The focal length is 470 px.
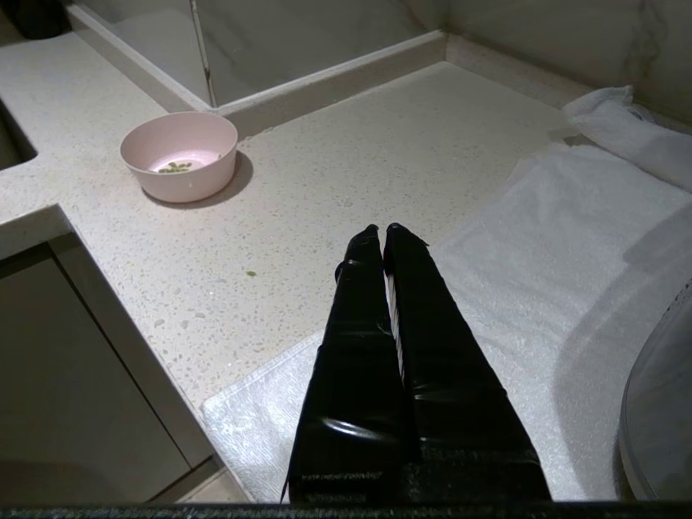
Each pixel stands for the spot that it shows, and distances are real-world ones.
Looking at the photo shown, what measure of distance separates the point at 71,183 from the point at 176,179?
0.486 ft

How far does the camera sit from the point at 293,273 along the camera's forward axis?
41.4 cm

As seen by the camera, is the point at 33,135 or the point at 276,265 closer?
the point at 276,265

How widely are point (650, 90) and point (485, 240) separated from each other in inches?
12.38

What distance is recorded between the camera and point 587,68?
0.590 metres

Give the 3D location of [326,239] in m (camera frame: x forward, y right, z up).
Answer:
(0.444, -0.019, 0.018)

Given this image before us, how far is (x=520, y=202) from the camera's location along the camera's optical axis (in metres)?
0.468

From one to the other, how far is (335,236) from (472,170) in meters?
0.188

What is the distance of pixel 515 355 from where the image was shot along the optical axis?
1.143 feet

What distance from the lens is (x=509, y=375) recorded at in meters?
0.335

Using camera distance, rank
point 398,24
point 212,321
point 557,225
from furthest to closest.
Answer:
point 398,24
point 557,225
point 212,321

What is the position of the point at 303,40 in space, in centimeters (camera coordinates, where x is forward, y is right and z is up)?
(56.7, -5.2, 26.5)

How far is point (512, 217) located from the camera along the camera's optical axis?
455mm

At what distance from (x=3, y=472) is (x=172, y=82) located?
23.26 inches

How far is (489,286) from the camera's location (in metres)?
0.395

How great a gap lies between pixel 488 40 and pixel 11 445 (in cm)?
88.2

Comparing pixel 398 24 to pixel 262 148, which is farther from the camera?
pixel 398 24

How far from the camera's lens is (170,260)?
1.400 ft

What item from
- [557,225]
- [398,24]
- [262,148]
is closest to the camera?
[557,225]

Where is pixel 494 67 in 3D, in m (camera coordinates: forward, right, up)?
(0.674, 0.216, 0.279)

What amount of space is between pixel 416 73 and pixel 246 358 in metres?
0.527

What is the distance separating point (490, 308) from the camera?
1.247ft
